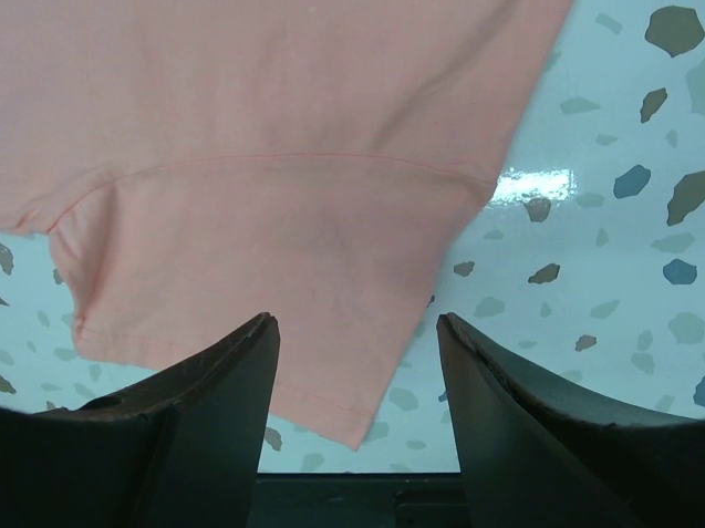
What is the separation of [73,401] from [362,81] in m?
0.275

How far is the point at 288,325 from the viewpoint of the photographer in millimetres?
239

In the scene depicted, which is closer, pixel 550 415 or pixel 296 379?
pixel 550 415

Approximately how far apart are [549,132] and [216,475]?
0.574 feet

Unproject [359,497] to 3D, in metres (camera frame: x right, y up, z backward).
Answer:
(0.004, -0.153, -0.281)

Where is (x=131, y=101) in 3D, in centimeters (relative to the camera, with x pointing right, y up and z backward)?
(-10.3, 7.5, -20.3)

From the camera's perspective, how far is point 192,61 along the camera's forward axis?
192 mm

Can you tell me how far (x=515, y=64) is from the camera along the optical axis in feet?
0.566

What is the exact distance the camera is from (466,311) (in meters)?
0.220

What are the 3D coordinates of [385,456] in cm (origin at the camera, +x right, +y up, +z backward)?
(2.1, -11.9, -26.7)

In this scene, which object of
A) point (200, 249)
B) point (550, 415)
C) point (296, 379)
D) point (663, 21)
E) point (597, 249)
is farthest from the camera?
point (296, 379)

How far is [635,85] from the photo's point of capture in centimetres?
16.9

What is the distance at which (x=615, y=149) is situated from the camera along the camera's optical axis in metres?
0.180

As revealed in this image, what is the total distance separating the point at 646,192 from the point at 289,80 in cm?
16.2

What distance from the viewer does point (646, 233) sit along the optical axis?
0.191 meters

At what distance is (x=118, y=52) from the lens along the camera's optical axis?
195 mm

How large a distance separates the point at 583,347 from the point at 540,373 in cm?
15.1

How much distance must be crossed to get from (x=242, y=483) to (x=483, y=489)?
5.7 centimetres

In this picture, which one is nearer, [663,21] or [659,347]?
[663,21]

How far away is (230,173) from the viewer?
0.686ft

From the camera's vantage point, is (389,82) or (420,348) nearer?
(389,82)

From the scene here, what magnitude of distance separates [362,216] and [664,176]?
0.131 meters

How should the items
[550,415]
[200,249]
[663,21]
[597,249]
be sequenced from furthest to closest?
[200,249]
[597,249]
[663,21]
[550,415]
